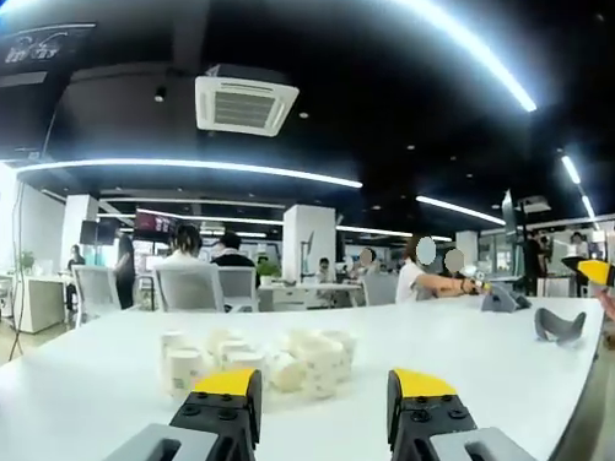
### What distance separates the spot at pixel (419, 228) from the camera?
(A) 10.657m
(B) 4.847m
B

### What depth does the camera see the spot at pixel (157, 330) at?
(A) 0.685m
(B) 0.446m
A

### How much larger is the depth of the spot at pixel (184, 79) than that of the spot at pixel (160, 331)?
(A) 0.306m
(B) 1.470m
(C) 0.671m
B

